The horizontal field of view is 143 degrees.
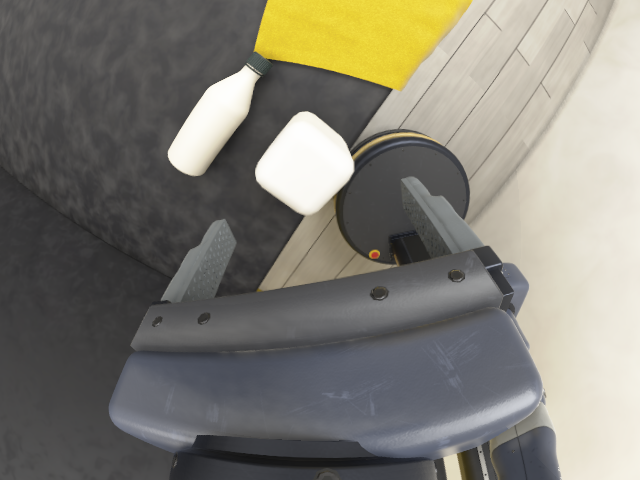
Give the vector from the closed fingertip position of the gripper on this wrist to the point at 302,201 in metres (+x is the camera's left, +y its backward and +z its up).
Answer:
(0.014, -0.119, 0.024)

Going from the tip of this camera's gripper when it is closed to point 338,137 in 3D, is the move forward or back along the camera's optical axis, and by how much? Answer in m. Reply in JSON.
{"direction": "forward", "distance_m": 0.155}

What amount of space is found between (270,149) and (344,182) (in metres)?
0.086

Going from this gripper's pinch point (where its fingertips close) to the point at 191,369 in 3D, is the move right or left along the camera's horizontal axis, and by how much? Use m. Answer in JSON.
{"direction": "left", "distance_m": 0.027}

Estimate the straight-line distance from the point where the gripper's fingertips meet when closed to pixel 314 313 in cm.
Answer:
10.0

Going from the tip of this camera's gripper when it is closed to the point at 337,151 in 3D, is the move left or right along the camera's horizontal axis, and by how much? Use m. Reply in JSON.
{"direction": "right", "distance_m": 0.023}

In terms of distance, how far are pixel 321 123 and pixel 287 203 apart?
11.3cm

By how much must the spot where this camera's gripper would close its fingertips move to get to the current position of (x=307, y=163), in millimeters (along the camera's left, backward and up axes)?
(8, -94, 60)

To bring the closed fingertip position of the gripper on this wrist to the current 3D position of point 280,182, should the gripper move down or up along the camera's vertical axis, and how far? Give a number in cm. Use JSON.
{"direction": "up", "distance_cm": 4.3}

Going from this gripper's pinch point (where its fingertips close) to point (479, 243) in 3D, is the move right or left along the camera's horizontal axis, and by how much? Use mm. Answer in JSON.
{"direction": "right", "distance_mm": 64}

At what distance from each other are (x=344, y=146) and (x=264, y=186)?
0.105 meters

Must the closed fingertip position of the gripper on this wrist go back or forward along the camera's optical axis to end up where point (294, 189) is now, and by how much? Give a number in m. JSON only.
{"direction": "forward", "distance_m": 0.111}

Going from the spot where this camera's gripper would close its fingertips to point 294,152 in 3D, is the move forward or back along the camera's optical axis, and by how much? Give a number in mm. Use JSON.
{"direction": "forward", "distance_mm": 87}

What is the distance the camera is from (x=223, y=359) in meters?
0.054

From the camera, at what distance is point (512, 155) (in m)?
1.051

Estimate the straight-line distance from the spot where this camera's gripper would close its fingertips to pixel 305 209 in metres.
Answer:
0.128

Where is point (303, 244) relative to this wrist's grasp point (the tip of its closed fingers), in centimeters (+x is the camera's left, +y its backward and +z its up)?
(8.4, -122.5, -4.1)

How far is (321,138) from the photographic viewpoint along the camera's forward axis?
243 mm

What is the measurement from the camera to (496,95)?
88.4cm

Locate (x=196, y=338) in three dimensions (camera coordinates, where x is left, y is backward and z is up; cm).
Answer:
(3.4, -6.2, -2.7)
